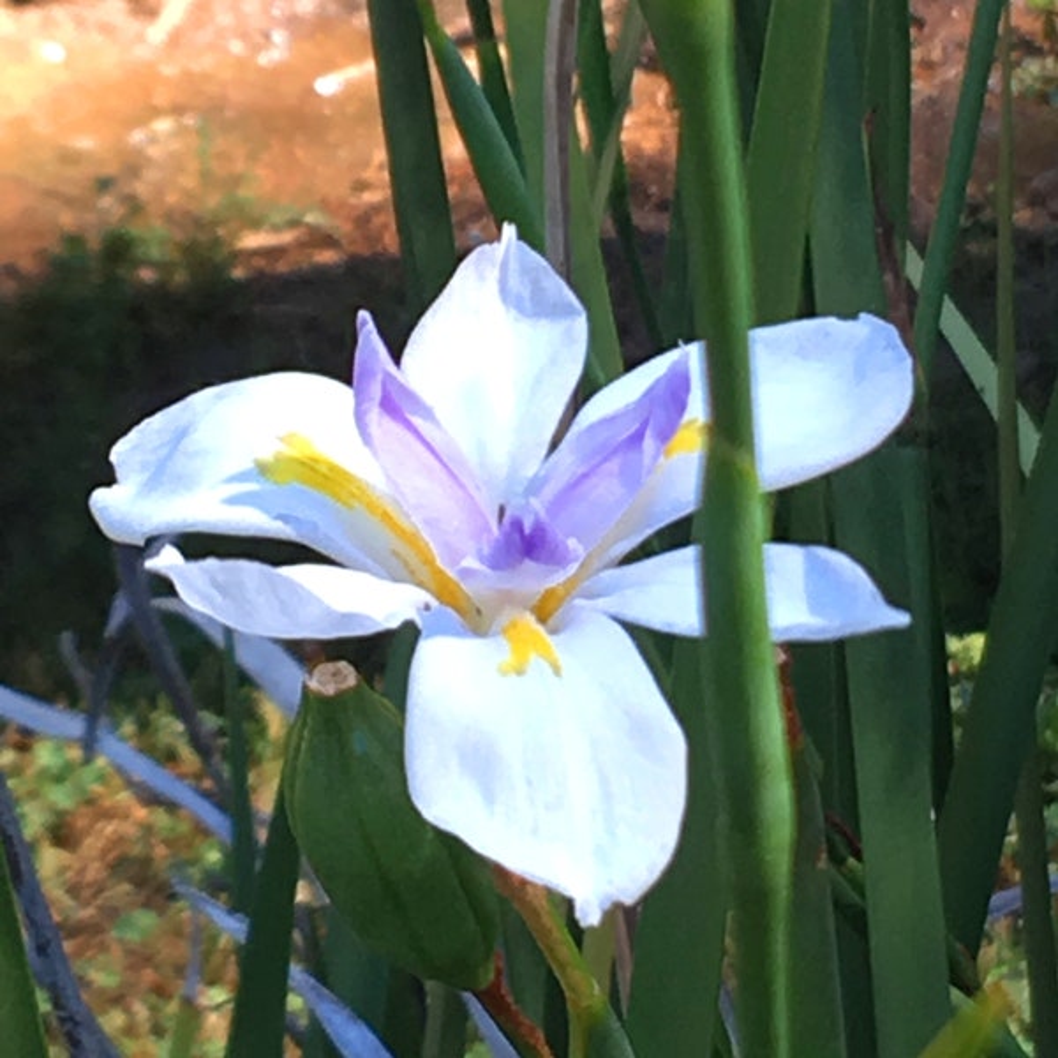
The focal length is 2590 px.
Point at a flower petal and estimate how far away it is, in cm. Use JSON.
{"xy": [792, 409], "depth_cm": 22.5}
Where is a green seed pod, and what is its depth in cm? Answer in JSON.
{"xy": [383, 838], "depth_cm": 21.2}
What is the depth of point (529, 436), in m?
0.242
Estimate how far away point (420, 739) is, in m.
0.196
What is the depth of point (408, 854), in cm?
21.3
